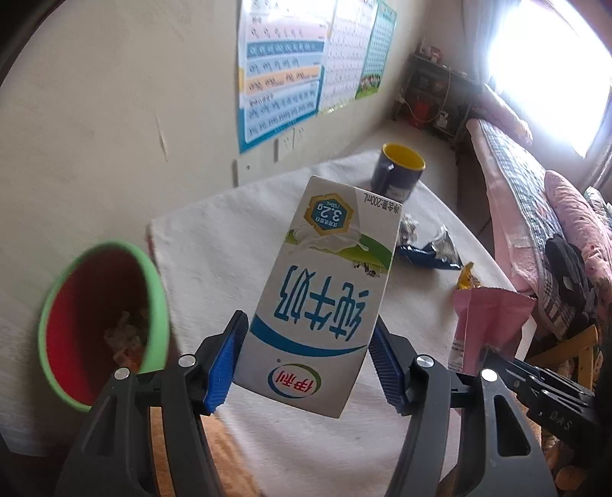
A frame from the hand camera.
Estimate the camera-relative 3D coordinates of the cup. Units: cm. Axes: x right, y down, z forward.
[15.4, -14.3, 35.1]
What translation vector, in cm, points from the camera to the poster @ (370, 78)? Axes: x right, y down, z forward.
[34.4, -94.8, 94.1]
